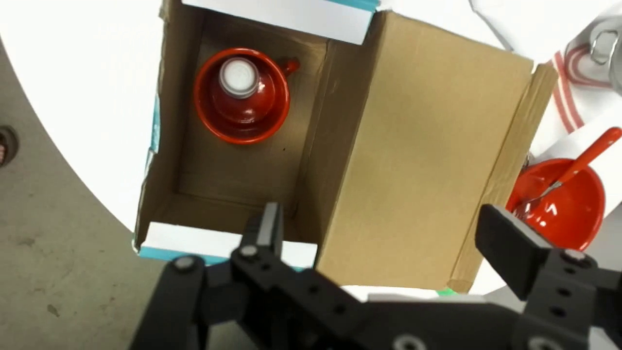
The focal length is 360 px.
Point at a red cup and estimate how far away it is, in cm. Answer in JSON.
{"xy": [272, 110], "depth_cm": 38.2}
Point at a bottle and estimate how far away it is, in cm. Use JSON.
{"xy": [238, 77], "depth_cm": 35.2}
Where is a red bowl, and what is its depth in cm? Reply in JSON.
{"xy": [578, 228], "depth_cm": 49.9}
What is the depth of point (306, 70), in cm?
41.7
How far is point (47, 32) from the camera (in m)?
0.37
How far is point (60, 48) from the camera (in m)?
0.38
